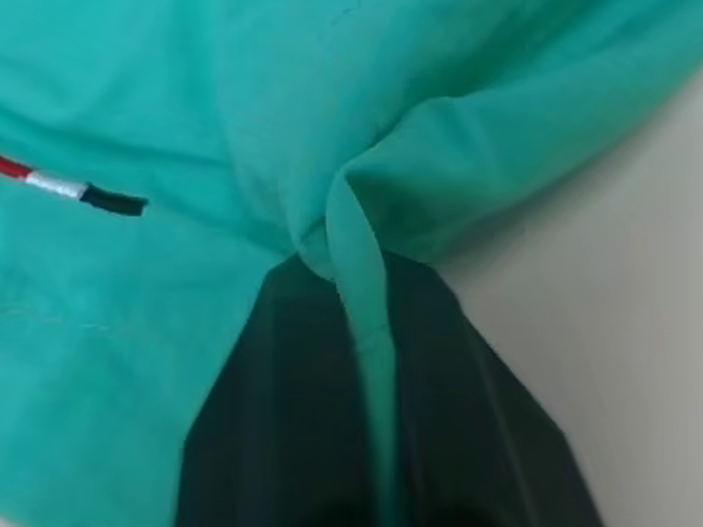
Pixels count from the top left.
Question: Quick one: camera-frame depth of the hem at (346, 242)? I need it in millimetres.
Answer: It's roughly 76 millimetres from the lens.

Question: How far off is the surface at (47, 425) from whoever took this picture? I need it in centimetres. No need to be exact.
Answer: Depth: 10 centimetres.

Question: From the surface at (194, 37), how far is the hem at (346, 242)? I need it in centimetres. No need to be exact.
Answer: Roughly 6 centimetres.

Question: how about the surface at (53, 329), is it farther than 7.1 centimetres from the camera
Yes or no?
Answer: yes

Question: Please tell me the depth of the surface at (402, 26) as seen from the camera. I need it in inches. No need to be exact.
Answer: 4 inches from the camera.

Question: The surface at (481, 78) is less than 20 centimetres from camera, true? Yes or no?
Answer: yes

